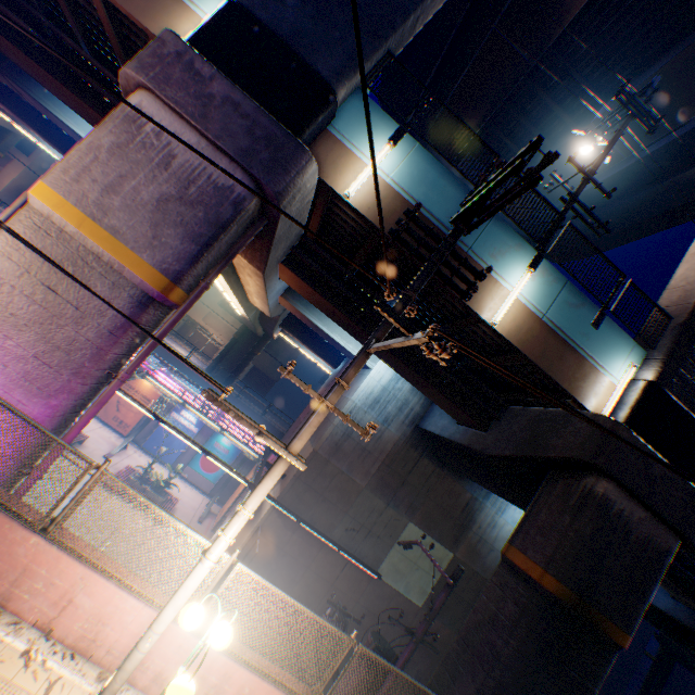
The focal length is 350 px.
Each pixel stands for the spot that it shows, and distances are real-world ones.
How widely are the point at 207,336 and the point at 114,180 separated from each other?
147 feet

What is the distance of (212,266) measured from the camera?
8125 mm

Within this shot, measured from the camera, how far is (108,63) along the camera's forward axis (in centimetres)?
1105

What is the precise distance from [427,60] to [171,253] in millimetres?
20037

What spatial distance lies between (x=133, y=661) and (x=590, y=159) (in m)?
26.1

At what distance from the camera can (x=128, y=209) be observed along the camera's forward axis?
7023mm

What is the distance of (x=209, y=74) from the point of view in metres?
7.41

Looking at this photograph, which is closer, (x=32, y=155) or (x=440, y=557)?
(x=440, y=557)

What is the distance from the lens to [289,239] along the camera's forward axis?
34.2 feet

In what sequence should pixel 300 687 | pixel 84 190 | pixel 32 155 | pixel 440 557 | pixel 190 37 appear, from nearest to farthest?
pixel 300 687
pixel 84 190
pixel 190 37
pixel 440 557
pixel 32 155

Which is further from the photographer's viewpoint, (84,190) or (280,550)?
(280,550)

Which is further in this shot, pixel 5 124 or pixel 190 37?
pixel 5 124

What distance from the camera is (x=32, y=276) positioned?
6680 millimetres

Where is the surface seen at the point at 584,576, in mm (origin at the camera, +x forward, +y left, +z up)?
(8516, -5815, -5602)

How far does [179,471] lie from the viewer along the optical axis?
68.6ft

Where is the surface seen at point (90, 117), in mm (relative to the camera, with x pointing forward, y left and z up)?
(11883, 8782, 7854)

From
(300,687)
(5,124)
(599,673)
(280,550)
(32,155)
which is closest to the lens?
(300,687)

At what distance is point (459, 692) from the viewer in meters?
8.16

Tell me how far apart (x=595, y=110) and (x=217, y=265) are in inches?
860

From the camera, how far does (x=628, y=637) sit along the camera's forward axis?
8703 millimetres

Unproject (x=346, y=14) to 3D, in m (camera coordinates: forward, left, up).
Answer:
(8.24, 0.01, 7.89)

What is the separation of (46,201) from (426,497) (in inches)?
717

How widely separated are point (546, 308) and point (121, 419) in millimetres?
28455
